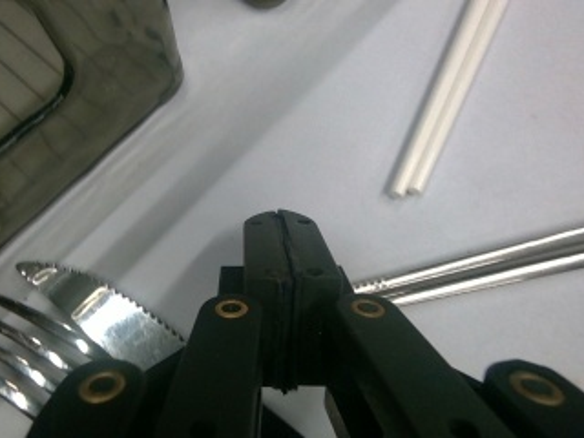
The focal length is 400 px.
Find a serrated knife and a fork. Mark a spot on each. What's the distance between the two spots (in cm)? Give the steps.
Serrated knife: pixel (137, 338), depth ~ 10.5 cm
Fork: pixel (59, 349), depth ~ 10.6 cm
Gap across the image ~ 2.2 cm
Depth gap = 10.6 - 10.5 = 0.1 cm
Straight-line distance = sqrt(gap across the image**2 + depth gap**2) = sqrt(2.2**2 + 0.1**2) = 2.2 cm
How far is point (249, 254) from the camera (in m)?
0.082
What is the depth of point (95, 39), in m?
0.091
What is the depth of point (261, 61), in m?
0.133
